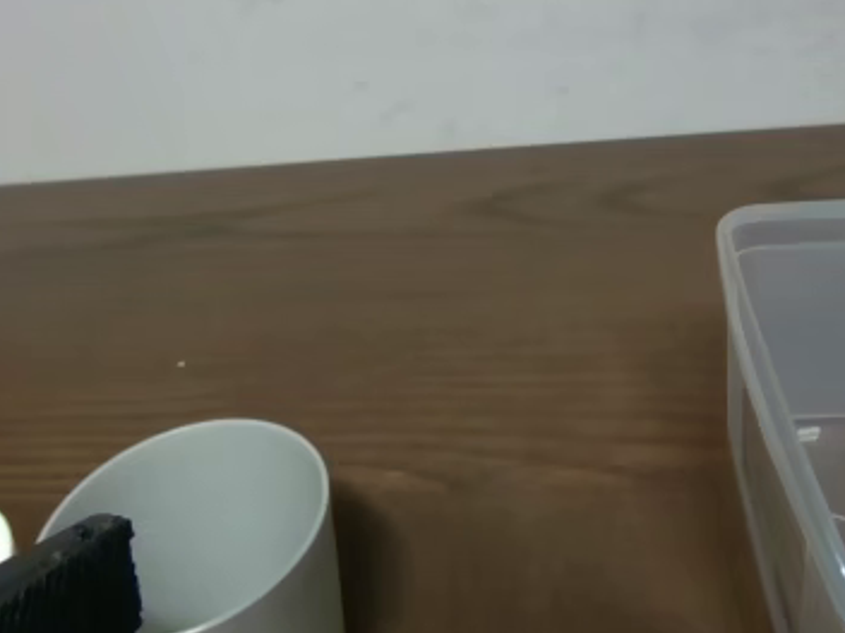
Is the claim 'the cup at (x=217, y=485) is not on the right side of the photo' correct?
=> Yes.
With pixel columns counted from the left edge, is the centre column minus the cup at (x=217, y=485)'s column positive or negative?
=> Positive.
